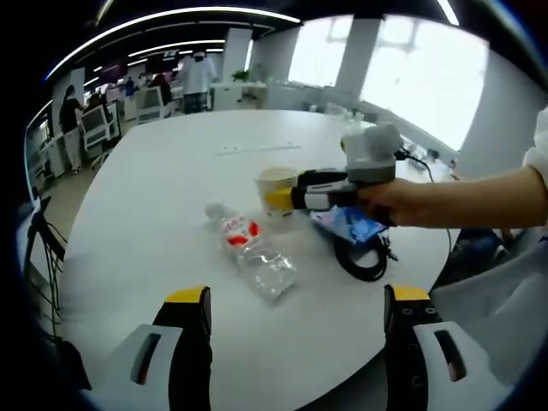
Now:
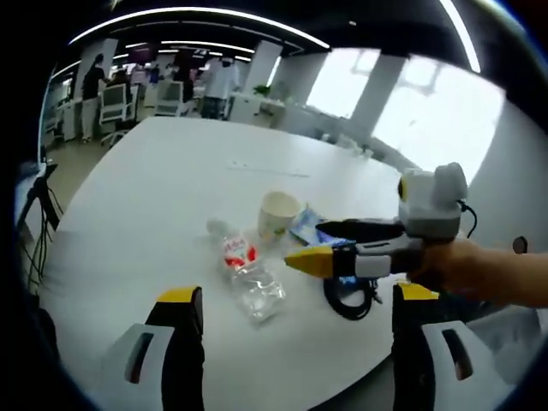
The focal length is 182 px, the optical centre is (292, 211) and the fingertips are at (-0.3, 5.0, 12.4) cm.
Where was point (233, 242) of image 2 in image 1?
[232, 221]
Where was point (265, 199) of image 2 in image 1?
[260, 177]
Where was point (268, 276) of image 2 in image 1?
[274, 249]
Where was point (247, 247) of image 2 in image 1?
[248, 223]
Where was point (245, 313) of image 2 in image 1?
[257, 292]
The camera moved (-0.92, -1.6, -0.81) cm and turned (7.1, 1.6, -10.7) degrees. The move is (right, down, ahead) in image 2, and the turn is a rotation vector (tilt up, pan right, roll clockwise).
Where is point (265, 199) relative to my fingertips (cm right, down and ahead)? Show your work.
In image 1: (260, 177)
Lens distortion: small
Corrected for the turn = (260, 177) rotated by (-7.1, -1.6, 10.7) degrees = (260, 194)
Parallax in x = 260 - 265 = -5 px, too small to triangulate
Depth ≈ 30.4 cm
Right of the camera ≈ -4.7 cm
Down from the camera ≈ -2.0 cm
From the fingertips = (right, down, depth) - fingertips = (-4.7, -2.0, 30.4) - (-0.3, 5.0, 12.4) = (-4.4, -7.0, 18.0) cm
Between the fingers? no
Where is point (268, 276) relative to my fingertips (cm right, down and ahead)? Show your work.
In image 1: (274, 249)
Lens distortion: too large to triangulate
Depth ≈ 22.9 cm
Right of the camera ≈ -3.2 cm
Down from the camera ≈ 8.5 cm
From the fingertips = (right, down, depth) - fingertips = (-3.2, 8.5, 22.9) - (-0.3, 5.0, 12.4) = (-2.9, 3.5, 10.5) cm
Between the fingers? no
